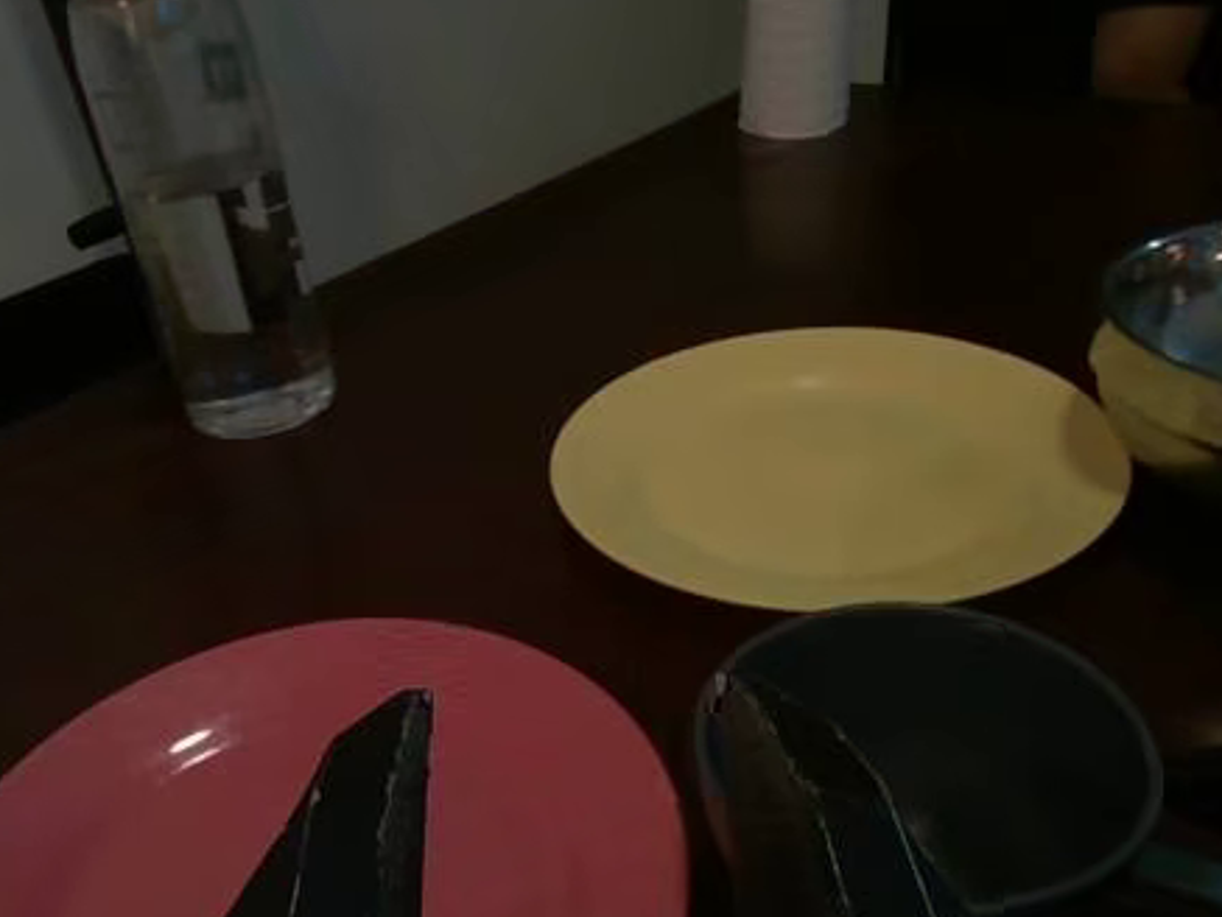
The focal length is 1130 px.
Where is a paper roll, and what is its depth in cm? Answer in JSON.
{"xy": [798, 18], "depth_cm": 74.8}
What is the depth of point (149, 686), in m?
0.35
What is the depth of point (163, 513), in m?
0.48
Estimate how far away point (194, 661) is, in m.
0.36
